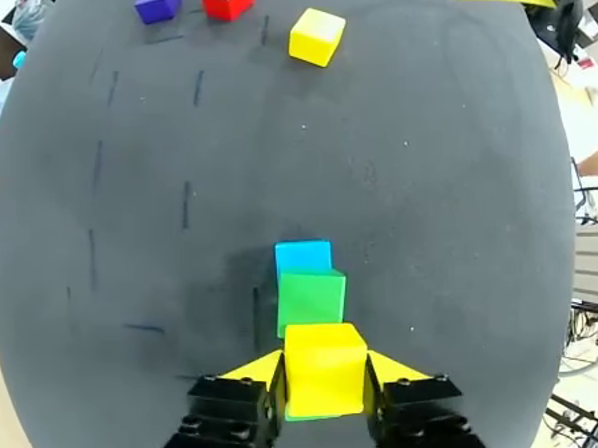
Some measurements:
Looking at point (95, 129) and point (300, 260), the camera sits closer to point (300, 260).
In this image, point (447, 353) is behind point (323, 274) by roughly 5.6cm.
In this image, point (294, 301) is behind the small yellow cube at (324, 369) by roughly 2.7cm.
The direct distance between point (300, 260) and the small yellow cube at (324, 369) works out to 6.7cm.
